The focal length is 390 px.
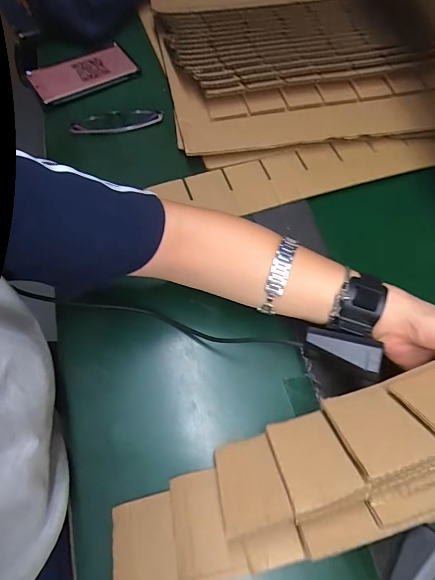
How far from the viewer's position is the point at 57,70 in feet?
1.92

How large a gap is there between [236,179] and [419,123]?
0.944 feet

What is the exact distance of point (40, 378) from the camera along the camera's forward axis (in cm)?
30.9

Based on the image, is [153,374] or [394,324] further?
[153,374]

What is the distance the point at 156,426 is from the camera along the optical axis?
1.361ft

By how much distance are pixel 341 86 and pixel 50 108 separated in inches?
16.60

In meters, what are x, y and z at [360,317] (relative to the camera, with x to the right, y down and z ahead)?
(0.132, 0.026, 0.359)

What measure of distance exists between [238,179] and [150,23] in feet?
1.05

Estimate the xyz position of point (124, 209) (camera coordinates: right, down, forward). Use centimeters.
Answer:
(-8.2, -7.1, 34.2)

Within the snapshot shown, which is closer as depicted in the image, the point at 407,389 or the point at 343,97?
the point at 407,389

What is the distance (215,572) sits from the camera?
0.31m

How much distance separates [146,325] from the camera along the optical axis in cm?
44.3

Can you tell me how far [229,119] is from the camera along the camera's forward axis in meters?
0.54

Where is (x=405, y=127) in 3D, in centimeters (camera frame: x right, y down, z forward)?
(27.4, -23.7, 56.5)

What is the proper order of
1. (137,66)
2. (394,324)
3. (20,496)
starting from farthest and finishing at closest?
(137,66) → (394,324) → (20,496)

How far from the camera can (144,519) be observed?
355 mm

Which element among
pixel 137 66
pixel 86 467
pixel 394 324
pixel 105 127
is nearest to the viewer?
pixel 394 324

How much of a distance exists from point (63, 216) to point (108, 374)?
0.19 metres

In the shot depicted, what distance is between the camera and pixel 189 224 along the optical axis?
353 millimetres

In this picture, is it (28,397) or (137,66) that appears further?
(137,66)

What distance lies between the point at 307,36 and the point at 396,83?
0.15 meters

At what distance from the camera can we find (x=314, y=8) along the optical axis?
0.61m

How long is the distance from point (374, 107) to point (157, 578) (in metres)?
0.63
